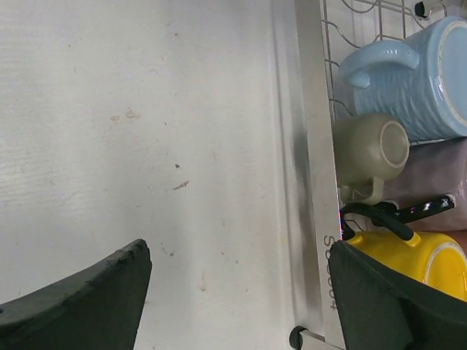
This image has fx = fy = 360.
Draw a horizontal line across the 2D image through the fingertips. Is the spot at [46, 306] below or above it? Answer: below
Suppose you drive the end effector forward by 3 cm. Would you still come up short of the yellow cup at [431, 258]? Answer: yes
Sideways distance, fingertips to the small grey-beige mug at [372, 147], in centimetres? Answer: 10.4 cm to the right
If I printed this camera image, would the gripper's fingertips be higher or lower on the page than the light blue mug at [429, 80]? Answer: lower
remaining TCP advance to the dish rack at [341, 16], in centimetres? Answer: 34.3 cm
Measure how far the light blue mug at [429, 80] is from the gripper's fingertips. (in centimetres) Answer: 22.7 cm
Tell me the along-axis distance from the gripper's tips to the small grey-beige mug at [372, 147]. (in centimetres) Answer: 13.6 cm
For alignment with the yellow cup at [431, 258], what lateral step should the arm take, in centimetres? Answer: 13.8 cm to the right
